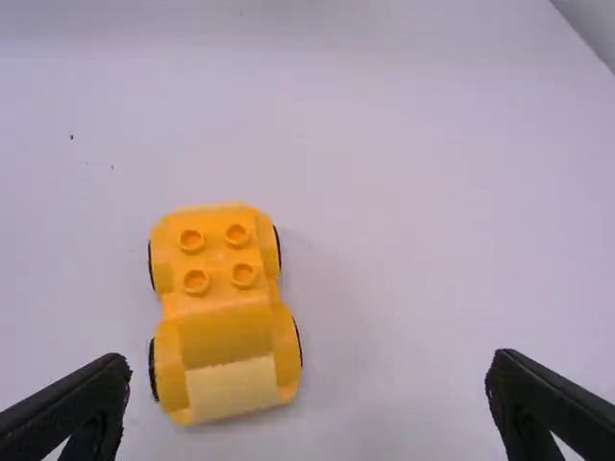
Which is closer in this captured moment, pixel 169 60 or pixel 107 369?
pixel 107 369

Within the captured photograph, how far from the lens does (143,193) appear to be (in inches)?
8.47

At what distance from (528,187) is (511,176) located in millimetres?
14

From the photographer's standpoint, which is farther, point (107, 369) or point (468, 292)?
point (468, 292)

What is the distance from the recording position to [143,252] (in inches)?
7.76

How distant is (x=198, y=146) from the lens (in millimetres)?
238

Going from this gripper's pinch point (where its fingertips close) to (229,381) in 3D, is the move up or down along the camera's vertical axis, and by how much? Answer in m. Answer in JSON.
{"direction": "down", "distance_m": 0.021}

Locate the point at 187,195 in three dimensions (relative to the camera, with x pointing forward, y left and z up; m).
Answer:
(0.219, 0.070, 0.023)

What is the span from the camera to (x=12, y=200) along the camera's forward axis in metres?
0.201

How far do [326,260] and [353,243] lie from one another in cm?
2.0

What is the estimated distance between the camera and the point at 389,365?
0.187 m

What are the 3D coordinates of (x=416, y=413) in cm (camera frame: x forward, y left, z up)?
(17.7, -5.1, -8.4)

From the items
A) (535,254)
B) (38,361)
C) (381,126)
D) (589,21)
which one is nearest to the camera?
(38,361)

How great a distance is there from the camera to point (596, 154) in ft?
0.977

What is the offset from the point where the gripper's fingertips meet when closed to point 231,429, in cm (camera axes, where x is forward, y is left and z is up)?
(6.7, 3.4, -5.0)

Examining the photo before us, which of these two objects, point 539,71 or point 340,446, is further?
point 539,71

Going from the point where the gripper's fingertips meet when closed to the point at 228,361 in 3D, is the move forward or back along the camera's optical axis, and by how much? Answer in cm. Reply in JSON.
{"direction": "forward", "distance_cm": 4.5}

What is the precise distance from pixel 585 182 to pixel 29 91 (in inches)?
15.46

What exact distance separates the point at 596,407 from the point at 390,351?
13.0 centimetres

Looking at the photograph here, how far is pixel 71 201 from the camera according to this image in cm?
20.6

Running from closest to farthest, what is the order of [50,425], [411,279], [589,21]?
[50,425] → [411,279] → [589,21]

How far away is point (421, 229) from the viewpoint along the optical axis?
0.763ft

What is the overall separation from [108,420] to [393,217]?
7.31 inches

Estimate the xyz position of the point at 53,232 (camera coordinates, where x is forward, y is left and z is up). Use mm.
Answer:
(195, 133, 1)

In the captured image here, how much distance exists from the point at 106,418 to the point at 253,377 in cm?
6.5

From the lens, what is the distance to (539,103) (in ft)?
1.050

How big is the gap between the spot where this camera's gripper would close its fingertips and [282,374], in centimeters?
5.7
